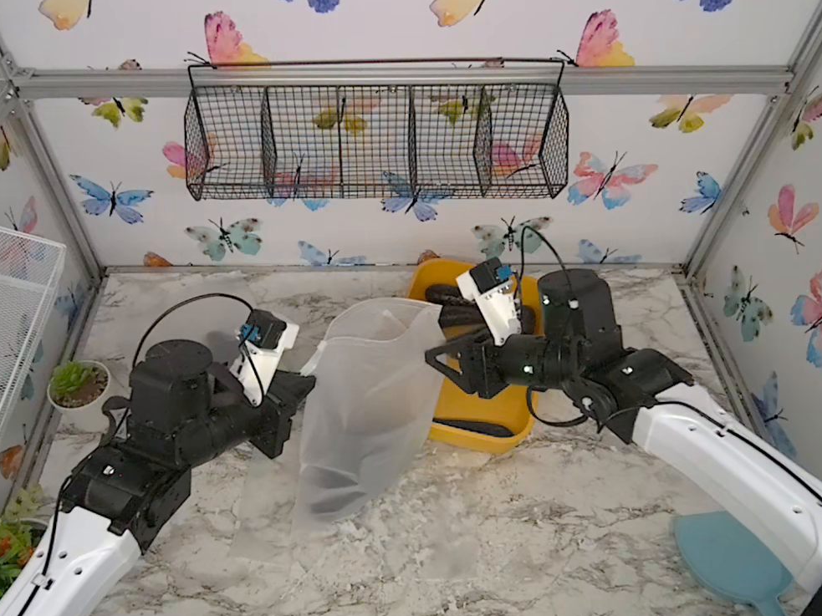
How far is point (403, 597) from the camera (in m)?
0.846
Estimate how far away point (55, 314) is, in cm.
116.9
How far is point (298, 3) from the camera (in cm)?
89.0
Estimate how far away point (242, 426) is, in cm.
62.3
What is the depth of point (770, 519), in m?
0.474
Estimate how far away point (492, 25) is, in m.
0.907
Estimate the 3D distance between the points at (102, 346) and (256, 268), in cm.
32.0
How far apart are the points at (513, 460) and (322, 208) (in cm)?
56.2
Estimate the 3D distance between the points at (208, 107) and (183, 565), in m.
0.673
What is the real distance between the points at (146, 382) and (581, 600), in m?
0.656
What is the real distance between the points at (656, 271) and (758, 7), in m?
0.488
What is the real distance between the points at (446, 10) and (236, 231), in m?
0.549
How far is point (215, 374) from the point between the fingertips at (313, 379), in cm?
17.9
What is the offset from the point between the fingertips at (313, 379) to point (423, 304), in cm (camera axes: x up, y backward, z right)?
8.9, -8.5, 13.4
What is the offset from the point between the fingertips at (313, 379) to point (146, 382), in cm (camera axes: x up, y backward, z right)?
1.3, 20.1, -12.3
